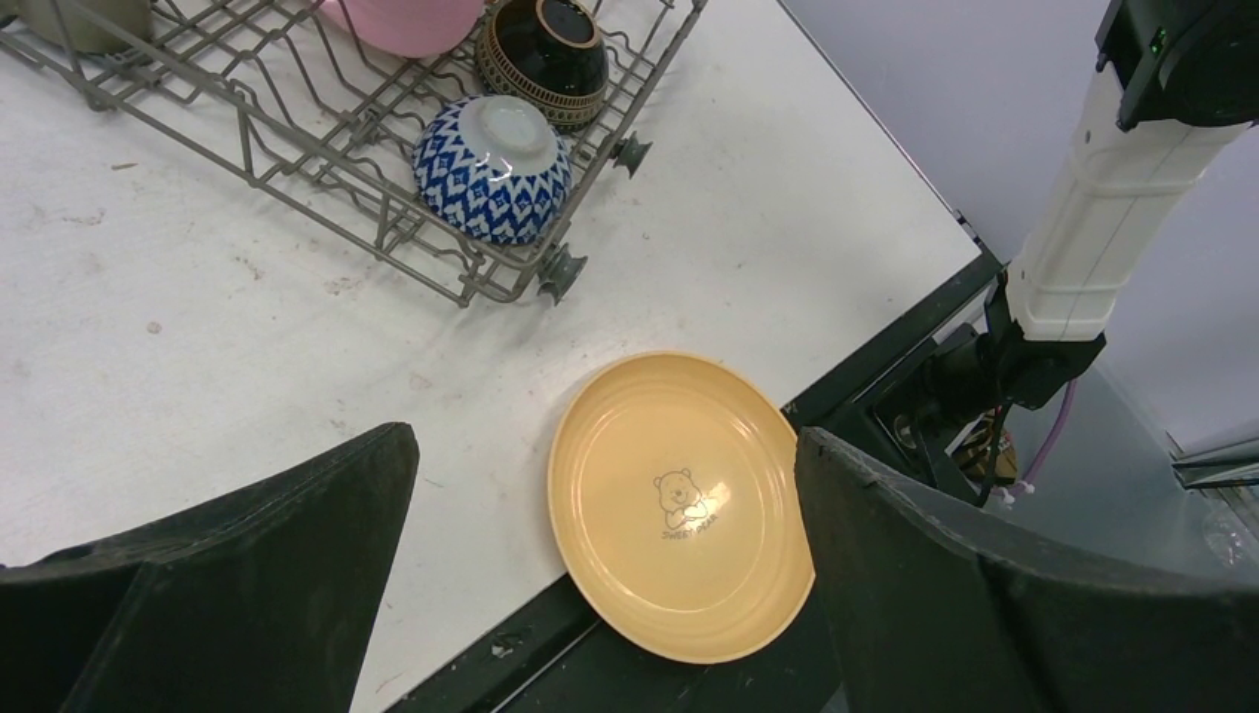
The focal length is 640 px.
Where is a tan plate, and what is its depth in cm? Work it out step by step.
Pixel: (670, 482)
Opposite edges: (655, 354), (697, 661)
Size in pixels = √((697 - 655)² + (661 - 354)²) = 310 px
Actual size ≈ 19.7 cm
Distance from the camera = focal length × actual size / size in pixels = 640 × 19.7 / 310 = 40.7 cm
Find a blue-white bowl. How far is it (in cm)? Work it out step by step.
Pixel: (492, 167)
Opposite edges: (455, 227), (534, 108)
Size in pixels = √((534 - 455)² + (227 - 108)²) = 143 px
Actual size ≈ 9.9 cm
Distance from the camera = focal length × actual size / size in pixels = 640 × 9.9 / 143 = 44.3 cm
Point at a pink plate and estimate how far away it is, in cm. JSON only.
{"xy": [413, 28], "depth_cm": 43.6}
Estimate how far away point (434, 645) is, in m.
0.34
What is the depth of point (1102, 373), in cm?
72.8
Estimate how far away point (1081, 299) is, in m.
0.43
